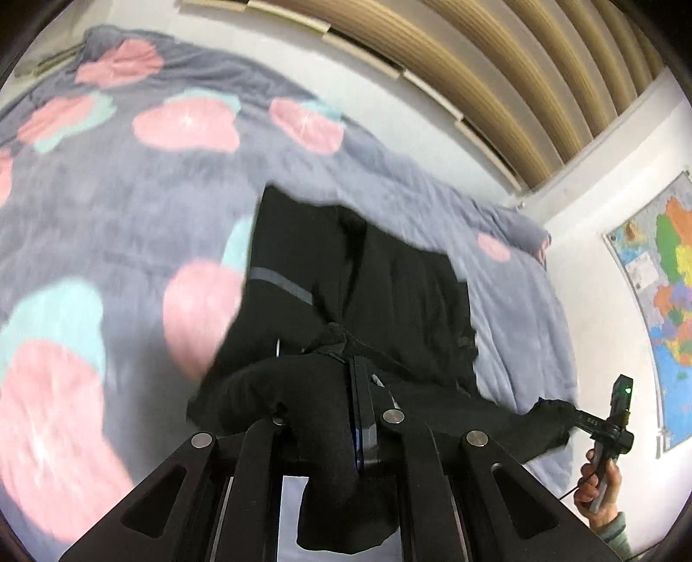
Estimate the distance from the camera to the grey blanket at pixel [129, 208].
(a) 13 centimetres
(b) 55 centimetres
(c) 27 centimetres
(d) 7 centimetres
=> (c) 27 centimetres
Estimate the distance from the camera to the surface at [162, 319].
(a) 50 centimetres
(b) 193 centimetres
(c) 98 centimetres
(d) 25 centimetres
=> (d) 25 centimetres
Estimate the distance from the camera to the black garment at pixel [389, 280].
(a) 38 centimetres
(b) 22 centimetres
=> (a) 38 centimetres
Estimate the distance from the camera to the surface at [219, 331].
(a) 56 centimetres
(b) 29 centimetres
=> (b) 29 centimetres
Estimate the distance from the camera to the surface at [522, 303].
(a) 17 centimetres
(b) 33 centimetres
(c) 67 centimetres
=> (c) 67 centimetres
